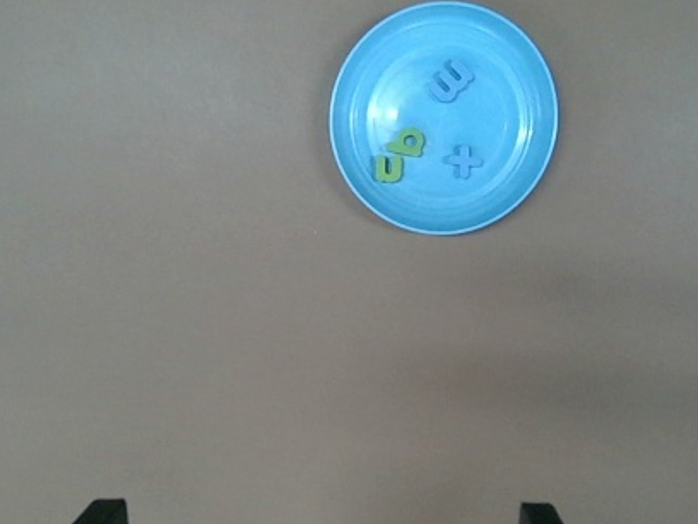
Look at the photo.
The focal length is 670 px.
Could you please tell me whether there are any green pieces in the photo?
Yes, there are green pieces in the photo.
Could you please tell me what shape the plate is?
The plate is round.
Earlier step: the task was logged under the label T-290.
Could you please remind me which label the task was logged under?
Label T-290.
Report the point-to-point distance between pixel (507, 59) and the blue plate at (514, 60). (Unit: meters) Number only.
0.006
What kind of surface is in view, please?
A plain, greyish-brown flat surface.
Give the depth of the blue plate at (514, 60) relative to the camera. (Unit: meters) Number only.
0.582
